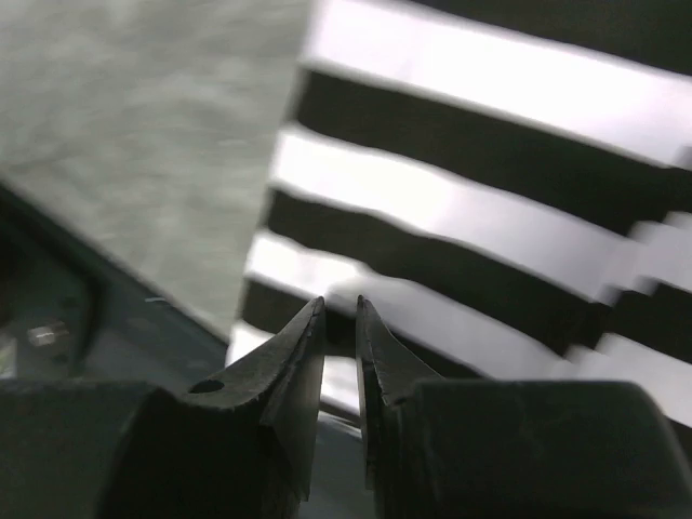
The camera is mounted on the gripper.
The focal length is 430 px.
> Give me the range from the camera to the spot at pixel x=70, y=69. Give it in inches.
6.6 inches
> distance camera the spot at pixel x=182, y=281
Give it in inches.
7.2 inches
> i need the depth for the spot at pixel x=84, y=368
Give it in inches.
8.9 inches
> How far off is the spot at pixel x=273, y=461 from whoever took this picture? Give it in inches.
2.5 inches
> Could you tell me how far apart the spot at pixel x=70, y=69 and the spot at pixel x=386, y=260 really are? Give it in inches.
5.8 inches
